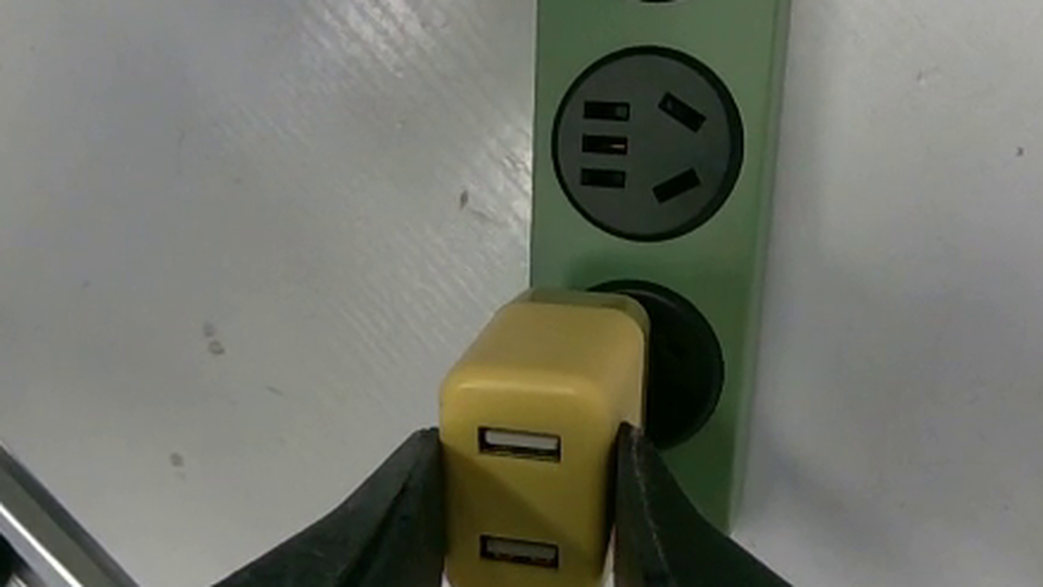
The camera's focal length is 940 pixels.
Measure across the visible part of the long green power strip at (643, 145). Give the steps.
Real size ≈ 4.5 cm
Edge pixels: (538, 142), (776, 150)
Size in pixels = √((776 − 538)² + (150 − 142)²) = 238 px
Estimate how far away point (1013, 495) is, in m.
0.206
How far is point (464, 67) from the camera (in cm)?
21.2
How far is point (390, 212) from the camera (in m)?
0.227
